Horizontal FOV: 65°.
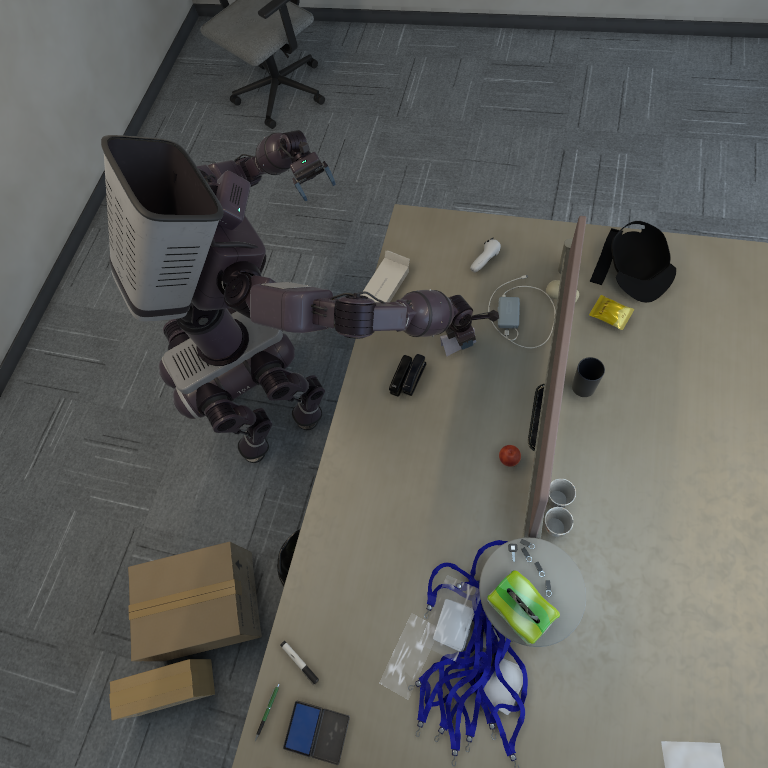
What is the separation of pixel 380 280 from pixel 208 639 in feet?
4.537

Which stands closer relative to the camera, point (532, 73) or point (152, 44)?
point (532, 73)

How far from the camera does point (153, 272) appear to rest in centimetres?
158.7

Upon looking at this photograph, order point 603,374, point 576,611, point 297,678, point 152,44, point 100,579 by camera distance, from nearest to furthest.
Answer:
point 576,611 < point 297,678 < point 603,374 < point 100,579 < point 152,44

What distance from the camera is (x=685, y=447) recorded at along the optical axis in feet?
5.545

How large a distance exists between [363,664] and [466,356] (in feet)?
3.045

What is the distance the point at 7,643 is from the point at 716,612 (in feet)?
8.477

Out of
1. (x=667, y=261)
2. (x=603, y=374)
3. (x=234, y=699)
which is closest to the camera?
(x=603, y=374)

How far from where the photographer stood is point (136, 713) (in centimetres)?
210.0

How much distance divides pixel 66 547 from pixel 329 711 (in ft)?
5.332

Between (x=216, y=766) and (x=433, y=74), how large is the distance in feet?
11.609

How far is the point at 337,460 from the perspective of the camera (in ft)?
5.923

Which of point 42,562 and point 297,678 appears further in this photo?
point 42,562

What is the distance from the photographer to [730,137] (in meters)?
3.040

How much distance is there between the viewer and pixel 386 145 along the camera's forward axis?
3.314 metres

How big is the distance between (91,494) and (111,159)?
1.689 meters

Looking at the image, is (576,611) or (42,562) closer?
(576,611)

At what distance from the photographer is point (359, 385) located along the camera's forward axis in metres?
1.898

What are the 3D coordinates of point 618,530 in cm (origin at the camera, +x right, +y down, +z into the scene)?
(62.8, 39.2, 162.2)

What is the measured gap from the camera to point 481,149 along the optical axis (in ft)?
10.550

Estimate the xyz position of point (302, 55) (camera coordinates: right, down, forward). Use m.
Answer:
(-0.499, -2.012, 3.709)

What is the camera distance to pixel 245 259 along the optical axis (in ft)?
5.632

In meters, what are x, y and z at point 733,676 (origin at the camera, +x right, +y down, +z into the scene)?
(0.838, 0.701, 1.452)
